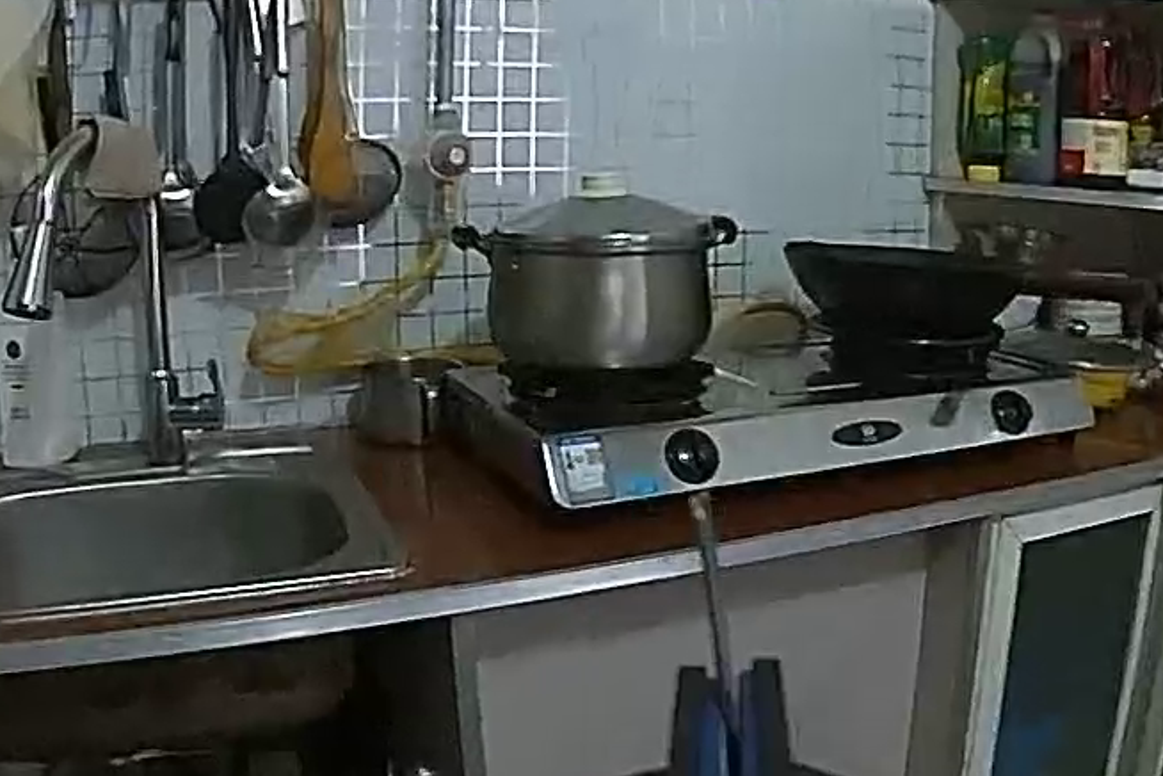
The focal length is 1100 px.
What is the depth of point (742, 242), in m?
1.626
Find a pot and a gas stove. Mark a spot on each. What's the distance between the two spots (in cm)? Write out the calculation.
Pot: pixel (593, 278), depth: about 109.9 cm
Gas stove: pixel (593, 438), depth: about 100.2 cm
Offset across the image: about 15.9 cm
Depth offset = 109.9 - 100.2 = 9.7 cm
Straight-line distance = sqrt(offset across the image^2 + depth offset^2) = sqrt(15.9^2 + 9.7^2) = 18.6 cm
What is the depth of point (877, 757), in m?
1.270
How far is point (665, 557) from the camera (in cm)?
96.2
